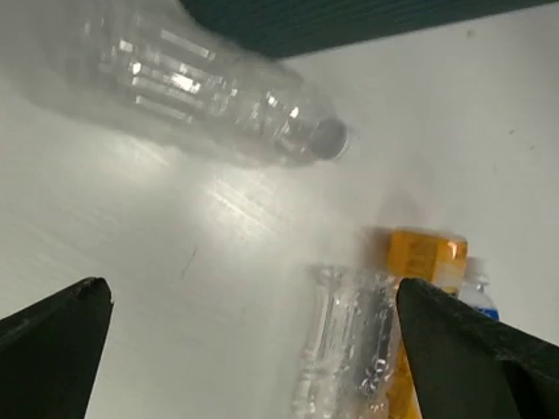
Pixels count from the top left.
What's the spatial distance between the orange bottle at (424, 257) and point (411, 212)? 7.2cm
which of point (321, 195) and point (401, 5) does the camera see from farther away Point (321, 195)
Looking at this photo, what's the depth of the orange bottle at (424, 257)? 41.5cm
